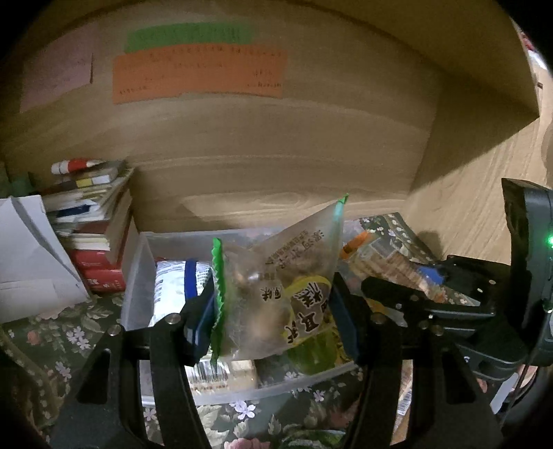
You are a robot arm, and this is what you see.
<question>Give a pixel on the orange paper note, and its distance along the optical axis in mm.</question>
<answer>[200, 73], 177 mm</answer>
